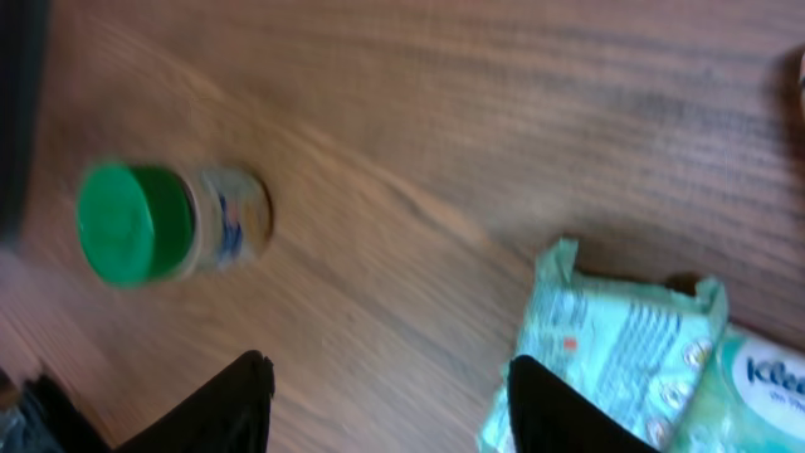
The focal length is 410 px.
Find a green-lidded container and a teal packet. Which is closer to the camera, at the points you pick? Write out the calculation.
Green-lidded container: at (135, 205), depth: about 20.1 cm
Teal packet: at (621, 335), depth: about 15.8 cm
Comparison: 15.8 < 20.1
Closer to the camera: teal packet
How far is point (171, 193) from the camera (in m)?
0.21
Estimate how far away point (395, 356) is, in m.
0.24
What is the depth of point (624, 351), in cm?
16.0
